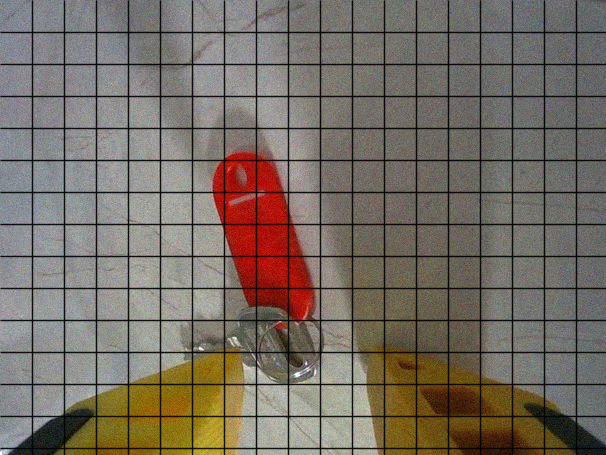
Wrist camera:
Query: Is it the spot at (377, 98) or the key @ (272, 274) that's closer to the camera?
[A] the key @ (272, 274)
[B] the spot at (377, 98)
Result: [B]
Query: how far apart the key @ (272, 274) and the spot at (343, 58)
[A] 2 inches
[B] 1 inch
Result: [A]
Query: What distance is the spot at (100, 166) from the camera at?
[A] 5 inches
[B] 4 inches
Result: [A]
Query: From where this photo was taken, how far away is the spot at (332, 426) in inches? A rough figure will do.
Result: 4 inches
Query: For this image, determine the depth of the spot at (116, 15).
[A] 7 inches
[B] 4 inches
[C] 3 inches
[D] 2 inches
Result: [B]
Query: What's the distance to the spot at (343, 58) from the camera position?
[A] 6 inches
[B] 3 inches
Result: [B]
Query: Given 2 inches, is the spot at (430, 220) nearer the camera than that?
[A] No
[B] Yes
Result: [A]
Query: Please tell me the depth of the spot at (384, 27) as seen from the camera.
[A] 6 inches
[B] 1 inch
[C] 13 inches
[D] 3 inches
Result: [D]
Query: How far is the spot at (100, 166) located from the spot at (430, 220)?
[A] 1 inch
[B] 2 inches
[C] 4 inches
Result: [C]
